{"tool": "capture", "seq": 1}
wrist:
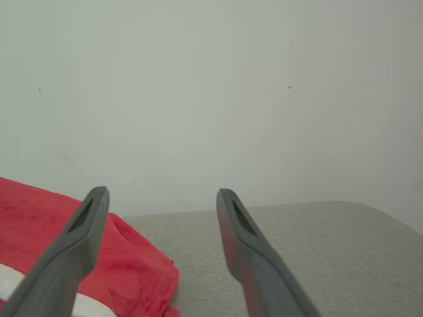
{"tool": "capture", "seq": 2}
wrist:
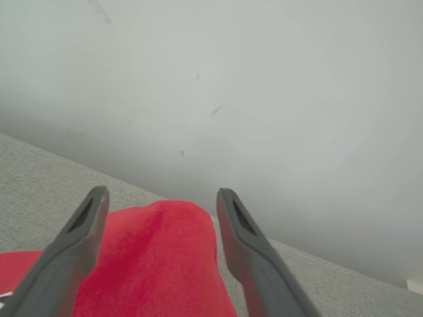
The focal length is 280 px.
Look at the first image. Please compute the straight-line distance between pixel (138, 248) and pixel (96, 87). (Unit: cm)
41.4 cm

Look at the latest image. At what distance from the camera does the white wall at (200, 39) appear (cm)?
27.4 cm

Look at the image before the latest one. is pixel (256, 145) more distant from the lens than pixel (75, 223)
yes

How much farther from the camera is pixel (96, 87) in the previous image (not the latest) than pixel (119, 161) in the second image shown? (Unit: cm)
13.7 cm

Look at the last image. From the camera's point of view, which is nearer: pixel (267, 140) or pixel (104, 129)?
pixel (267, 140)

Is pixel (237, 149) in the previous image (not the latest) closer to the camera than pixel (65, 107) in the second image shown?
no

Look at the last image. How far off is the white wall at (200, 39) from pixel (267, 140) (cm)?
13.8 cm

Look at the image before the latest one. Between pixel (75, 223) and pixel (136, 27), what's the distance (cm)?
56.3 cm

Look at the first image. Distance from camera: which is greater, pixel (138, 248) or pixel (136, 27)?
pixel (136, 27)

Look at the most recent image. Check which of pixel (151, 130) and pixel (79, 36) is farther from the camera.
pixel (151, 130)

